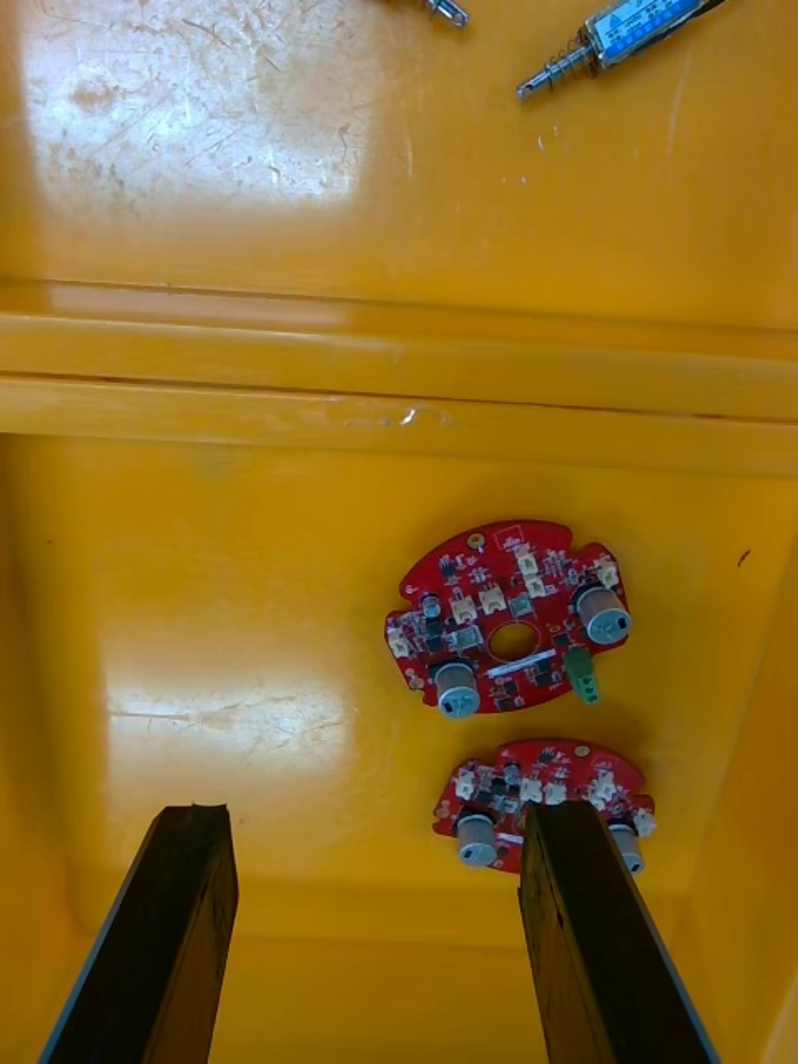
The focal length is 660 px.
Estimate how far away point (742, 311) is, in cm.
21.9
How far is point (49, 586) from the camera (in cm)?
25.7
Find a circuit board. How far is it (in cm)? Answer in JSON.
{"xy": [474, 586], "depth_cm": 24.2}
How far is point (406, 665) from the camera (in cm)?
25.8
